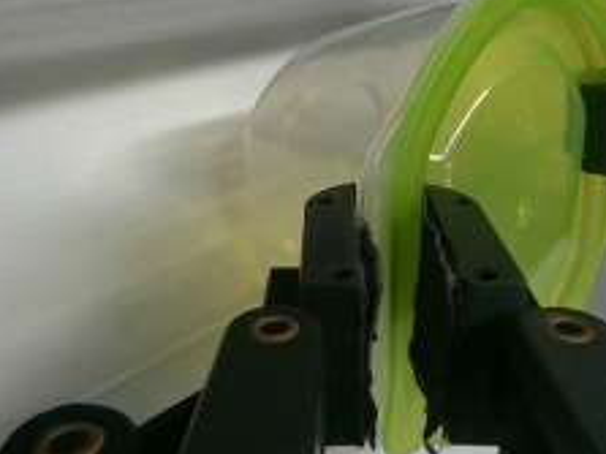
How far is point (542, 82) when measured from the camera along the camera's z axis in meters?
0.144

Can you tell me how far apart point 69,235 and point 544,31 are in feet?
0.417

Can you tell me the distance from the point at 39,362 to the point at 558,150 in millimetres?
134

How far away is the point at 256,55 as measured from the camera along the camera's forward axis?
0.702ft

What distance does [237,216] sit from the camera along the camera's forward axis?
171 mm

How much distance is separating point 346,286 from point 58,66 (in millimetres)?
137

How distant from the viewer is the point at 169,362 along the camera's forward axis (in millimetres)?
140

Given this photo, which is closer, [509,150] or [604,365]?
[604,365]

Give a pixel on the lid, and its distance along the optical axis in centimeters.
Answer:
[517, 150], 14.6 centimeters

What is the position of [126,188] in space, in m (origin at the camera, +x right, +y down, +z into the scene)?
(-0.048, -0.010, 0.161)

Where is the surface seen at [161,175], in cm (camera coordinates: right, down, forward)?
(-4.0, -1.5, 16.8)

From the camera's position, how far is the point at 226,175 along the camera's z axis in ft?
0.582

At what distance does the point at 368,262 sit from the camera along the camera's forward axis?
3.62 inches

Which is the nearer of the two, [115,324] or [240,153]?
[115,324]

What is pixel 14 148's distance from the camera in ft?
0.508

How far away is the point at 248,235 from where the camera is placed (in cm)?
16.9

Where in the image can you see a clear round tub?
(319, 120)
